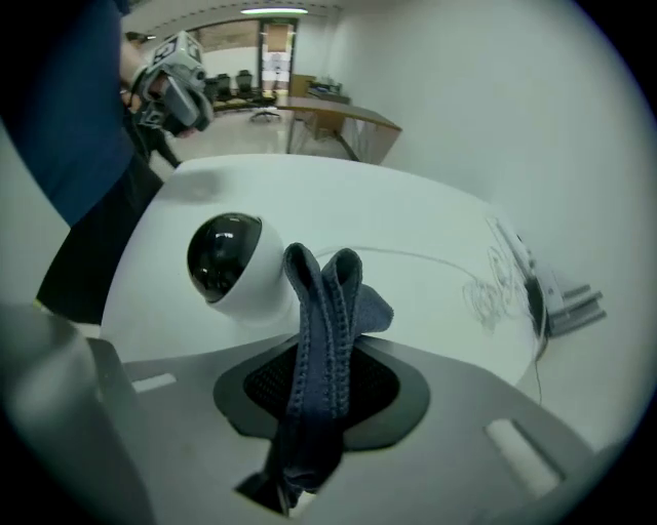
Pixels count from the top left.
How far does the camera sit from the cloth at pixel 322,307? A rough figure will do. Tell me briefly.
That's 9 centimetres.
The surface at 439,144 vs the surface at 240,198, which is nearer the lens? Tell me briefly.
Looks like the surface at 240,198.
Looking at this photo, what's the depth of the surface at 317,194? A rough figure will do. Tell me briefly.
28 centimetres from the camera.
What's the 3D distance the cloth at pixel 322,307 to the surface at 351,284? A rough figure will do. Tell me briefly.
Roughly 2 centimetres.
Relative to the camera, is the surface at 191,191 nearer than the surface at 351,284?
No.
